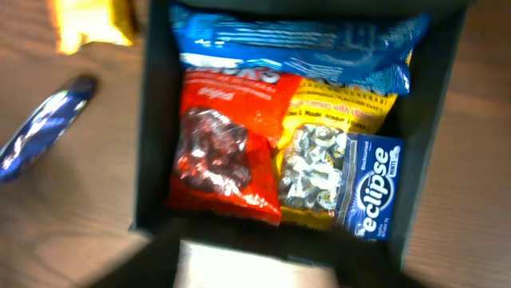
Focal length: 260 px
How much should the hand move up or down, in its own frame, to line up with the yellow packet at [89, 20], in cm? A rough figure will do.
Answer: up by 8
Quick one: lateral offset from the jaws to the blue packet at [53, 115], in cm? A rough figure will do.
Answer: left by 19
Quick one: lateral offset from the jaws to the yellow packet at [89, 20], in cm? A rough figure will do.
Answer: left by 14
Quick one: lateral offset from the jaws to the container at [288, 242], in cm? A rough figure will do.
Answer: right by 3
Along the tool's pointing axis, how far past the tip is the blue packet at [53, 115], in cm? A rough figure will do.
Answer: 16
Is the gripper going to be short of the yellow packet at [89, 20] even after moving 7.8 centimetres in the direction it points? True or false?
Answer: True
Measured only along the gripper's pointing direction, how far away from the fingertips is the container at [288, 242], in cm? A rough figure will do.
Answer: 8
